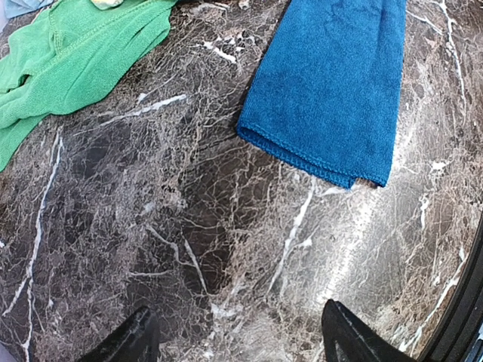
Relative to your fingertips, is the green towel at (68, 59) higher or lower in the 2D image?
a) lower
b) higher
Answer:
b
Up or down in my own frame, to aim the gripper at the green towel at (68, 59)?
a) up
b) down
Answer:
a
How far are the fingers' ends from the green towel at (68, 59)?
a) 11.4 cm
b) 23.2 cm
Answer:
b
